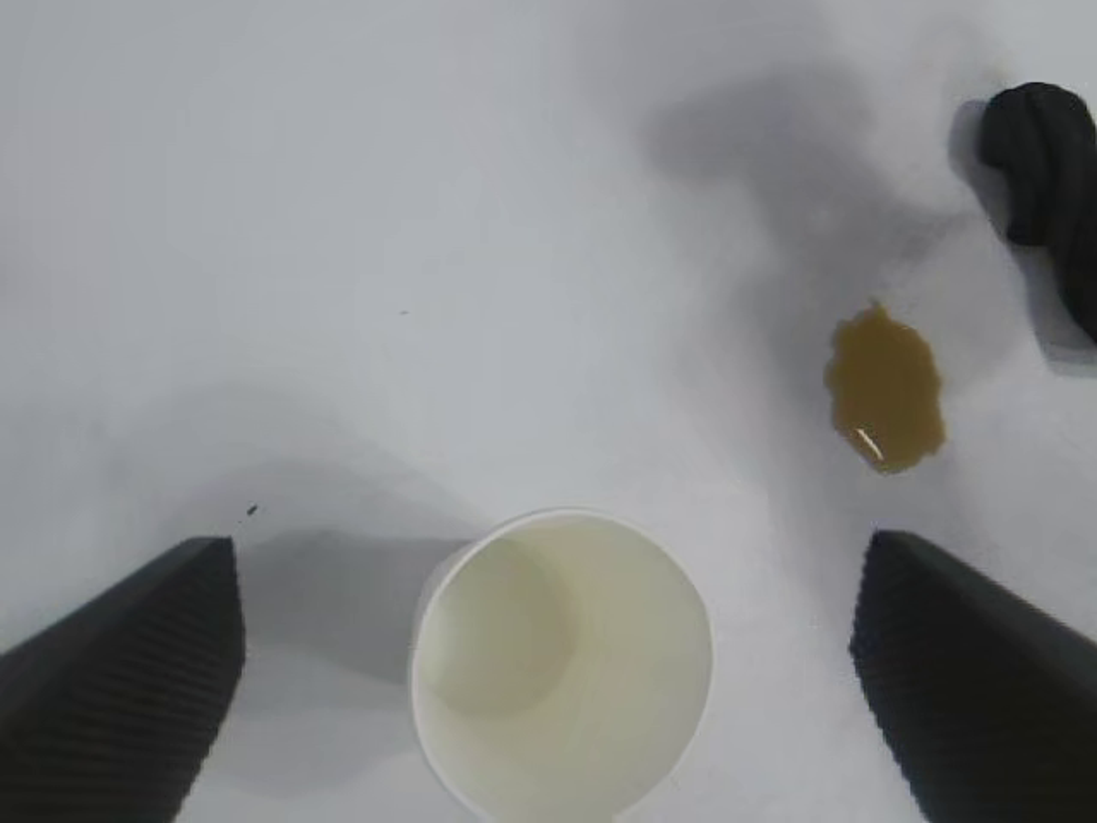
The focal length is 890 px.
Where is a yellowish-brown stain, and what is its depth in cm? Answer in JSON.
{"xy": [881, 372], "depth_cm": 29.5}
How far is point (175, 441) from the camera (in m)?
0.237
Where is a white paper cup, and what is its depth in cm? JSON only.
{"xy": [561, 652], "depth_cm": 25.8}
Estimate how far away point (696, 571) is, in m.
0.274
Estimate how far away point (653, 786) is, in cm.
19.6
